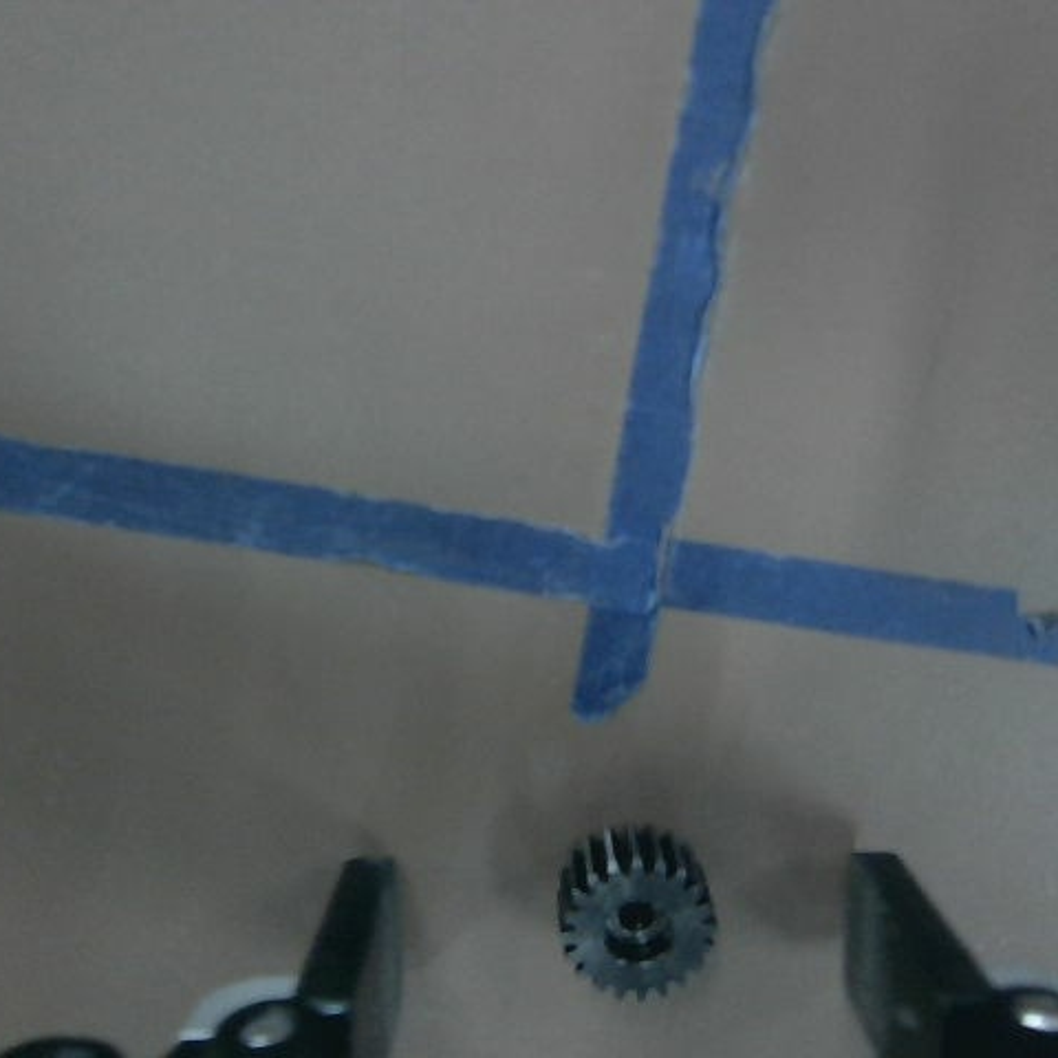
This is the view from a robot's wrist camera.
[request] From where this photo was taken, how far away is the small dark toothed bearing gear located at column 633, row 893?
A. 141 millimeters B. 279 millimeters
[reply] A. 141 millimeters
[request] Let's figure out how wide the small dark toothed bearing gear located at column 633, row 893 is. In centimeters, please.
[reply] 2.1 centimeters
